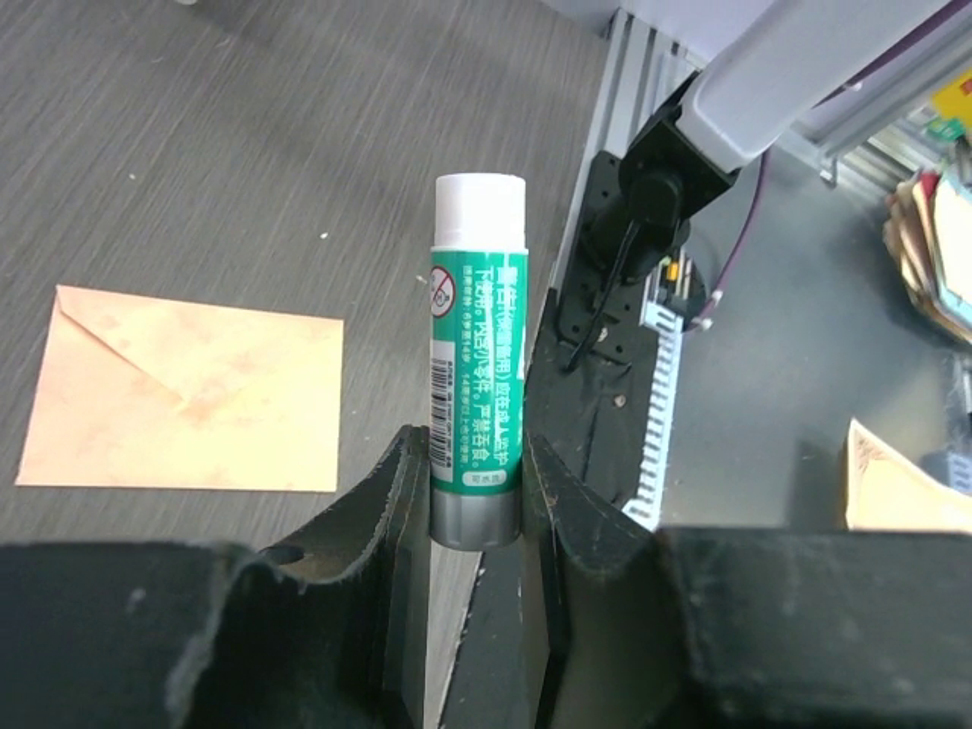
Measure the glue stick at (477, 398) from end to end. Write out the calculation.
Real size ≈ 7.4 cm
Edges: (476, 550), (480, 174)
Size in the image = sqrt((480 - 476)^2 + (550 - 174)^2) = 376 px
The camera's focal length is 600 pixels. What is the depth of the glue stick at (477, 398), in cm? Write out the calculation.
Distance from the camera = focal length * real size / size in the image = 600 * 7.4 / 376 = 11.8 cm
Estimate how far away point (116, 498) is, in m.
0.313
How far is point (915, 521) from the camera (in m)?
0.500
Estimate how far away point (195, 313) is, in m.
0.357
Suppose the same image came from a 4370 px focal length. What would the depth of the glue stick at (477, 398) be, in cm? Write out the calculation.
Distance from the camera = focal length * real size / size in the image = 4370 * 7.4 / 376 = 86.0 cm
